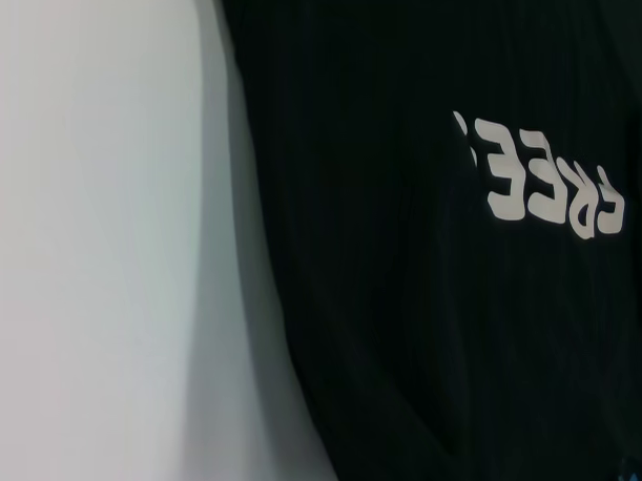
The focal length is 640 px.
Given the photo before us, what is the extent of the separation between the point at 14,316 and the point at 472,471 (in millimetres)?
181

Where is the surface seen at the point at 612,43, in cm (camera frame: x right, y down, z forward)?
(21.5, -14.6, 48.2)

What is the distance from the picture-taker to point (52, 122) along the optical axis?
0.580 feet

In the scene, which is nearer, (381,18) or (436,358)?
(436,358)

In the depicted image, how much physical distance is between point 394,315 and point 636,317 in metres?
0.222

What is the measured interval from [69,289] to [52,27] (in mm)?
76

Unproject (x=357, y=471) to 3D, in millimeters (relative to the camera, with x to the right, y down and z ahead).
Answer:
(12, 77, 214)

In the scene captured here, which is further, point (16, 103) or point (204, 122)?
point (204, 122)

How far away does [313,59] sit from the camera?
250 mm

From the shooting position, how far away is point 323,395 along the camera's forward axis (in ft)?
0.693

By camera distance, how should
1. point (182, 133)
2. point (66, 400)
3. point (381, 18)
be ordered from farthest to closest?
point (381, 18) > point (182, 133) > point (66, 400)

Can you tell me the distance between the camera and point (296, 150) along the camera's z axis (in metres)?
0.231

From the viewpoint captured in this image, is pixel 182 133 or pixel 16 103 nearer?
pixel 16 103

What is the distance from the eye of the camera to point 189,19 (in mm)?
219

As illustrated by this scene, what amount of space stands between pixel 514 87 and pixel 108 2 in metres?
0.240

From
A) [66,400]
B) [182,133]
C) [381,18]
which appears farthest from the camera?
[381,18]

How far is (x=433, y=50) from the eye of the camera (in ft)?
1.027

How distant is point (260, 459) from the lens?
7.69 inches

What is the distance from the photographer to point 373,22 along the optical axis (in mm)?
287

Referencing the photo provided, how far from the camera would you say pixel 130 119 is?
19.4 centimetres

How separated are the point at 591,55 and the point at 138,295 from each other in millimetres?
387

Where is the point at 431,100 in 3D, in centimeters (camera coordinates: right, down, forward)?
(5.2, -6.6, 30.1)

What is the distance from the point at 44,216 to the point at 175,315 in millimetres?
45
